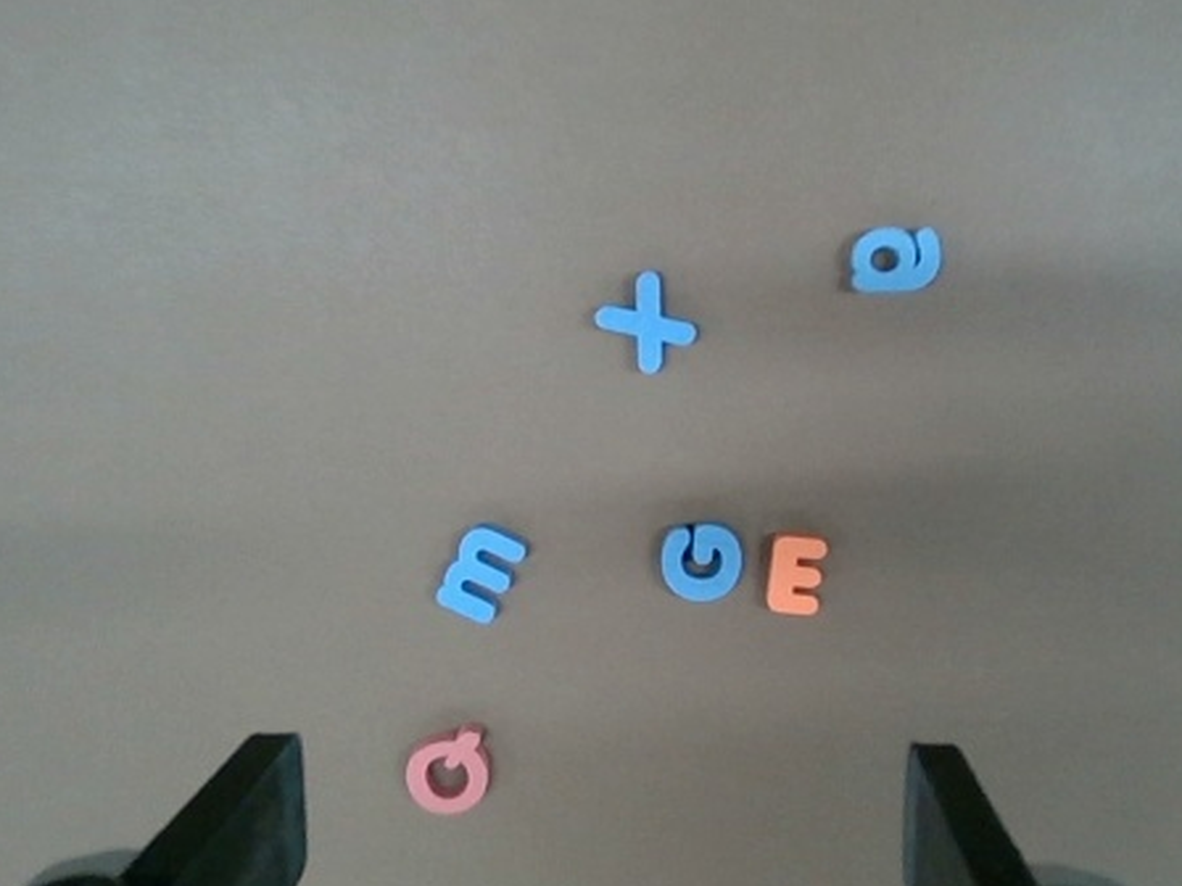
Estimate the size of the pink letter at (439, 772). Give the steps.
Physical size ≈ 3.4 cm
Edge pixels: (408, 777), (489, 765)
Size in pixels = √((489 - 408)² + (777 - 765)²) = 82 px
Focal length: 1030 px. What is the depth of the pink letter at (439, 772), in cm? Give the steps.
Depth = focal length × physical size / size in pixels = 1030 × 3.4 / 82 = 42.7 cm
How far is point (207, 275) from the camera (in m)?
0.386
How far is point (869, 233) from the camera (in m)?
0.396
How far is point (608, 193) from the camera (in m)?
0.390
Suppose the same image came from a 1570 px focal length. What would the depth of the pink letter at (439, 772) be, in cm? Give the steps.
Depth = focal length × physical size / size in pixels = 1570 × 3.4 / 82 = 65.1 cm
